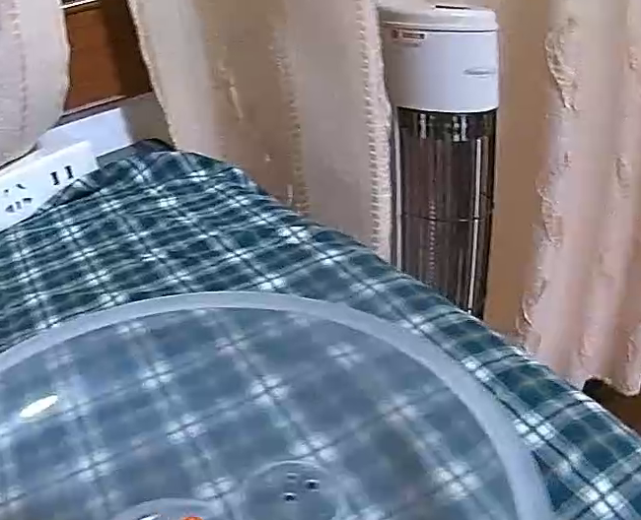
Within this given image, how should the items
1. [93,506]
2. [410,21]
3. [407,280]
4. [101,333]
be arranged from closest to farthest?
[93,506], [101,333], [407,280], [410,21]

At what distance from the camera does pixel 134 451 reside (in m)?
0.216

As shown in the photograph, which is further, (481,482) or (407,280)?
(407,280)

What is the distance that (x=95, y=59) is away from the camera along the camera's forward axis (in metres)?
0.547

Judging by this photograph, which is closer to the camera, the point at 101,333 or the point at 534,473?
the point at 534,473

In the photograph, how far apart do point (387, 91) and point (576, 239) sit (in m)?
0.529

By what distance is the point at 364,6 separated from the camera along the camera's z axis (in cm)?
47.8

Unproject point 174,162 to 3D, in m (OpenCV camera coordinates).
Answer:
(-0.116, -0.083, 0.491)

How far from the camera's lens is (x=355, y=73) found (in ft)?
1.660

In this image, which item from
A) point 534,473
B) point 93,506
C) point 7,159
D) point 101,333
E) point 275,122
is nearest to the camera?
point 534,473

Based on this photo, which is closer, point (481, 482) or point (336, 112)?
point (481, 482)

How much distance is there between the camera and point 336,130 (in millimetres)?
542

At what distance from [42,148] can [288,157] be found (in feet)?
0.738

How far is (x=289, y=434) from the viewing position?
221 mm

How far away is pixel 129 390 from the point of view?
9.79 inches

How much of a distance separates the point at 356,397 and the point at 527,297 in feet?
2.294

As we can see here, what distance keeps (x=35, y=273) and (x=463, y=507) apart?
30.2 cm

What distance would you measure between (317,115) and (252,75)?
0.077 m

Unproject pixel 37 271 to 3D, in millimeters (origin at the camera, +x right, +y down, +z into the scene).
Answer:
(-181, 2, 367)

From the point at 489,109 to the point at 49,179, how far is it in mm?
410

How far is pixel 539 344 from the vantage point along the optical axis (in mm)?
960

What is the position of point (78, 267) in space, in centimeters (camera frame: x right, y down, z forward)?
(-15.1, 0.1, 36.5)

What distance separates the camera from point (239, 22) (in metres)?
0.540
